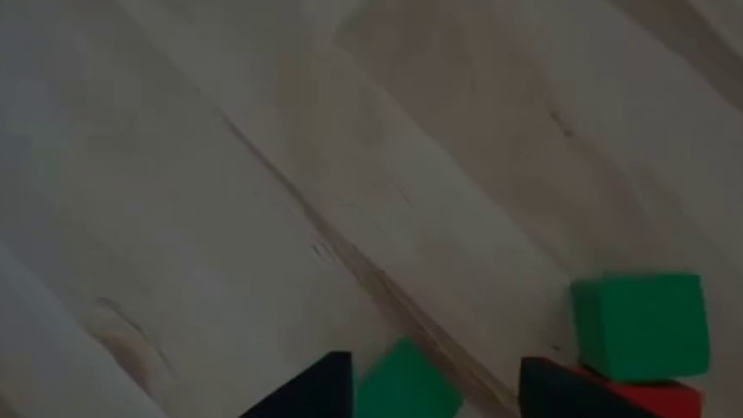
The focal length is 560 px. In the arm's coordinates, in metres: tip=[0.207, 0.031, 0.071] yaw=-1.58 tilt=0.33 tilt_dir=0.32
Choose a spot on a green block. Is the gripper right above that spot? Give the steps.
Green block: pixel (640, 311)
Going straight down, the gripper lands at: (446, 321)
Offset right in the image ≈ 0.057 m
Offset up in the image ≈ 0.008 m
Image right, in the arm's axes = (cos(yaw), sin(yaw)) = (cos(-1.58), sin(-1.58)) = (-0.009, -1.000)
Image up, in the arm's axes = (-sin(yaw), cos(yaw)) = (1.000, -0.009)
Move = offset right · image right + offset up · image up = 0.057 · (-0.009, -1.000) + 0.008 · (1.000, -0.009) = (0.007, -0.057) m
Target = tip + move = (0.207, 0.031) + (0.007, -0.057) = (0.214, -0.026) m
Length of the move = √(0.007² + (-0.057)²) = 0.057 m
Lined up (within 0.02 m)? 0.057 ≥ 0.02, so no
